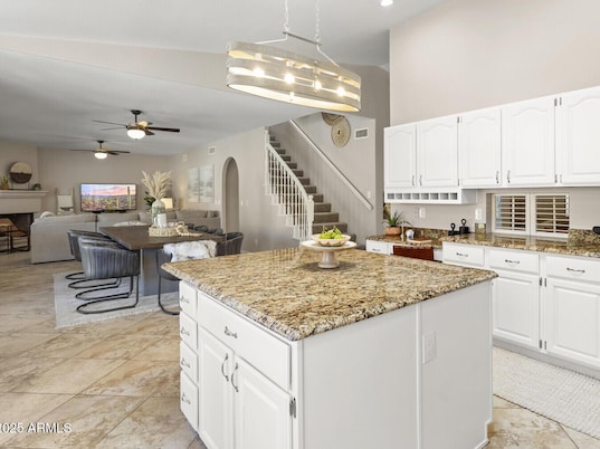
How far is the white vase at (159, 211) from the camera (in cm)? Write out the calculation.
Opposite edges: (157, 199), (159, 225)
True size ~ 37.3 cm
Size in pixels = sqrt((159 - 157)**2 + (225 - 199)**2) = 26 px
Focal length ~ 390 px
Depth = focal length * true size / size in pixels = 390 * 37.3 / 26 = 559.5 cm
